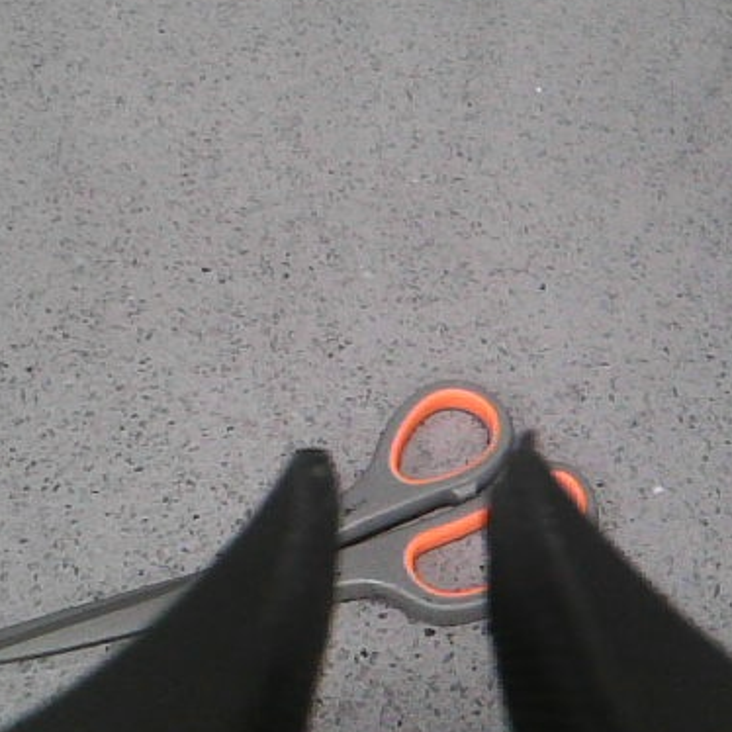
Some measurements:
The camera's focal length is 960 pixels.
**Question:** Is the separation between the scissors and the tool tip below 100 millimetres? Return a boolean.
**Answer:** false

